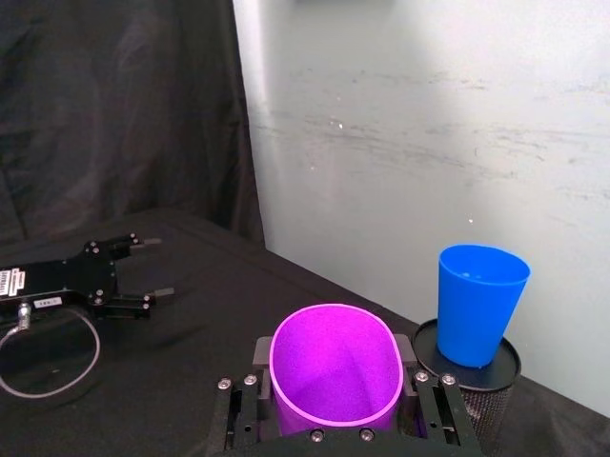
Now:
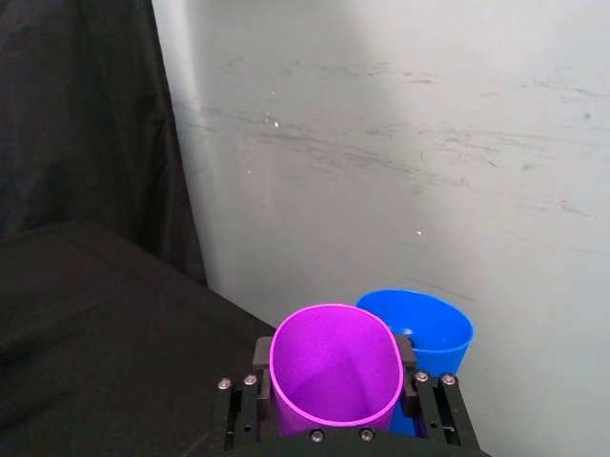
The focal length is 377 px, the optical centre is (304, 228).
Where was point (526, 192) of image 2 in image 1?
[571, 183]
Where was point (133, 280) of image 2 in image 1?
[227, 253]
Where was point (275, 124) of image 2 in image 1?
[340, 125]
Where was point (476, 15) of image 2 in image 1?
[528, 31]
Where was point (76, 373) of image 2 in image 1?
[202, 315]
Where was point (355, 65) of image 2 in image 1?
[417, 74]
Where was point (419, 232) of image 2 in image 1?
[471, 220]
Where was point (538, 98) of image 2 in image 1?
[583, 101]
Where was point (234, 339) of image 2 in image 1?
[320, 297]
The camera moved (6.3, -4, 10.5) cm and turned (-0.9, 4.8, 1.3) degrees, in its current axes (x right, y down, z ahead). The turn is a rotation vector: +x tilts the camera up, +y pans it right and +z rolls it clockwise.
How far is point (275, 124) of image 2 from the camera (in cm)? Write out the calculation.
In image 1: (340, 125)
Lens distortion: small
With the camera's turn undone = (340, 125) rotated by (0.9, -4.8, -1.3) degrees = (306, 119)
Disparity in x = 306 - 275 = 31 px
Pixels from centre = 306 - 304 = 2 px
Depth = (focal length × move right - pixels from centre × move ahead) / disparity = (377 × 6.3 - 2 × 10.5) / 31 = (2375.1 - 21) / 31 = 2354.1 / 31 = 75.9 cm
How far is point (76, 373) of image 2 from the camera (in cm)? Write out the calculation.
In image 1: (202, 315)
Lens distortion: small
With the camera's turn undone = (202, 315) rotated by (0.9, -4.8, -1.3) degrees = (170, 314)
Disparity in x = 170 - 76 = 94 px
Pixels from centre = 170 - 304 = -134 px
Depth = (focal length × move right - pixels from centre × move ahead) / disparity = (377 × 6.3 - (-134) × 10.5) / 94 = (2375.1 - (-1407)) / 94 = 3782.1 / 94 = 40.2 cm
